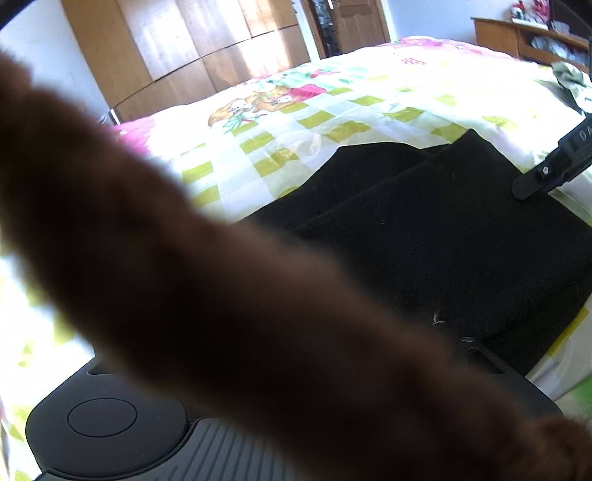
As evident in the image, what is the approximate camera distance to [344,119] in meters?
0.393

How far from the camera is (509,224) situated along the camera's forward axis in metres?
0.148

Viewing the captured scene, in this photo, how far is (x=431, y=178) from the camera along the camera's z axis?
183mm

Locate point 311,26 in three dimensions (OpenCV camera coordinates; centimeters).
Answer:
(19.2, -231.2, 212.3)

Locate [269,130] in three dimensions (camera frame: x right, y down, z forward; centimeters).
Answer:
(-4.1, -21.9, 45.8)

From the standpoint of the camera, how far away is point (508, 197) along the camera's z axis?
16.2 cm

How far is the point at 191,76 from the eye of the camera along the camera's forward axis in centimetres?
175.2

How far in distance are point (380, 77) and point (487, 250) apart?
580mm

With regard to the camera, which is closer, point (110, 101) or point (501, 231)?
point (501, 231)

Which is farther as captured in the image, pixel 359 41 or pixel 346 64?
pixel 359 41

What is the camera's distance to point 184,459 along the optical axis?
3.9 cm

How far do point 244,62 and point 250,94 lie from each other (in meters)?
1.496

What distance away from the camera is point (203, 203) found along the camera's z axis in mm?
330

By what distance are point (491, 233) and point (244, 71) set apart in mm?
2297

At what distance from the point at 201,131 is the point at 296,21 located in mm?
1913

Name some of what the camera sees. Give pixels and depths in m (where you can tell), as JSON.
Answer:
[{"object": "blurred brown furry band", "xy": [229, 296]}, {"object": "wooden wardrobe", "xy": [192, 51], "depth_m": 1.617}]

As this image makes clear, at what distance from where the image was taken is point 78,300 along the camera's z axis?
64mm

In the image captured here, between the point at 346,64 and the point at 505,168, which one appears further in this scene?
the point at 346,64
